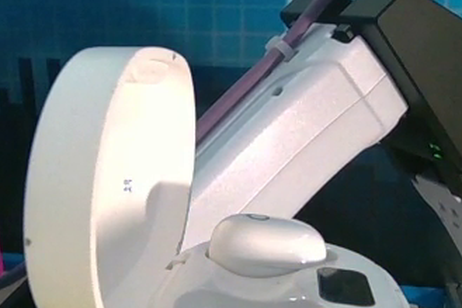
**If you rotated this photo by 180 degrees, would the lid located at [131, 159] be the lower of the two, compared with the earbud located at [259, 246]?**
yes

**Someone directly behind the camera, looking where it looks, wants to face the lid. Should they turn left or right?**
left

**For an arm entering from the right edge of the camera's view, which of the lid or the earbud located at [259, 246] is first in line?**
the earbud

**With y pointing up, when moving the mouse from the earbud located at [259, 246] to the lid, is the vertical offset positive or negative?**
positive

